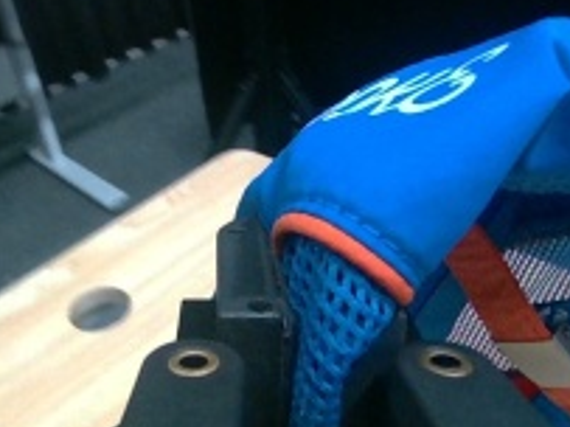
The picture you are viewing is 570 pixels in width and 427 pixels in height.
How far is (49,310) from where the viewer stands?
476mm

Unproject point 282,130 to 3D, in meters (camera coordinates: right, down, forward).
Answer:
(-0.012, -0.223, 1.683)

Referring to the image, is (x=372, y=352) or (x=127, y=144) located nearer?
(x=372, y=352)

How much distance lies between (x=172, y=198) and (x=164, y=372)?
54.0 cm

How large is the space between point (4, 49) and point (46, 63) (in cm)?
62.8

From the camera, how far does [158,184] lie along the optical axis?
1763 mm

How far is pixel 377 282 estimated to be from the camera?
0.255 feet

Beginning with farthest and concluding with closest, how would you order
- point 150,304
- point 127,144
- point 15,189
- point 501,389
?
point 127,144 > point 15,189 > point 150,304 > point 501,389

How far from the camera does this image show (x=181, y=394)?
0.216ft

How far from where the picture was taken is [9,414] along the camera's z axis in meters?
0.395

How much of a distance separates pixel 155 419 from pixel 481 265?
3.35 inches

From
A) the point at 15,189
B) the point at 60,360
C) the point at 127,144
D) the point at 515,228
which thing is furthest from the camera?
the point at 127,144

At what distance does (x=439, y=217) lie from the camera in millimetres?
80

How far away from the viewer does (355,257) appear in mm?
78

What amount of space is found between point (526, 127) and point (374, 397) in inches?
1.62

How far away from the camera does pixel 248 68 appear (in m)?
1.614

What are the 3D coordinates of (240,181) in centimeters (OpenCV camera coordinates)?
(-4.7, -3.2, 61.7)

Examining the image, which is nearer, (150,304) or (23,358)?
(23,358)

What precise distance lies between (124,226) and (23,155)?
157.2 centimetres

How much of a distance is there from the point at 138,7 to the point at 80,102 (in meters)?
0.492

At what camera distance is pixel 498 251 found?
125mm

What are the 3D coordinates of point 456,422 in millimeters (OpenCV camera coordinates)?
(18, 22, 65)

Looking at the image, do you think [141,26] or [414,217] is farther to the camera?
[141,26]
